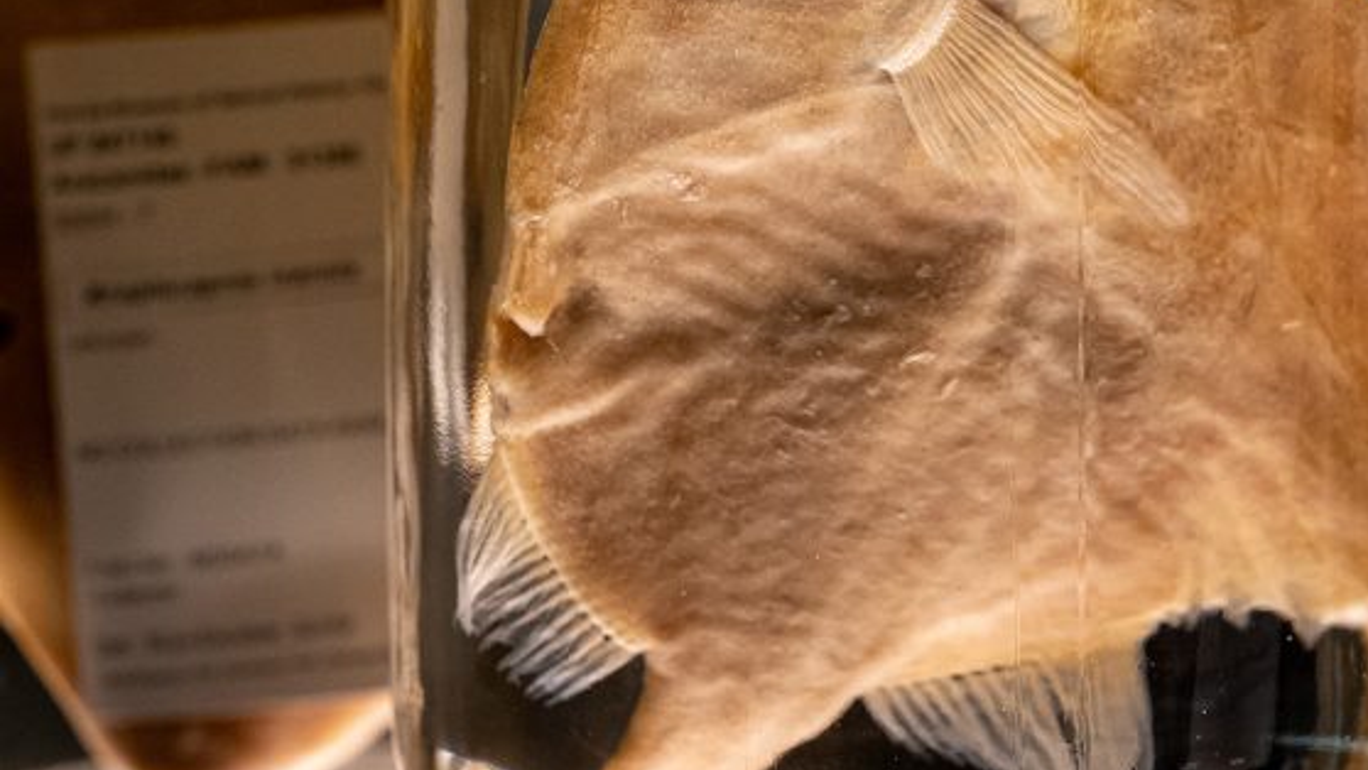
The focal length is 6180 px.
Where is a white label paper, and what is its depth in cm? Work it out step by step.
Pixel: (216, 356)
Edges: (207, 30), (231, 709)
Span in pixels = sqrt((231 - 207)^2 + (709 - 30)^2) = 679 px
Actual span: about 6.9 cm
Distance from the camera = focal length * actual span / span in pixels = 6180 * 6.9 / 679 = 62.8 cm
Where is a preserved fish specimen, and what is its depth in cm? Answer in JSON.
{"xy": [952, 217], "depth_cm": 54.2}
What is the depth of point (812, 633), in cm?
54.3
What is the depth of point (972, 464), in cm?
54.3
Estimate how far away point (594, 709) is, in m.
0.555
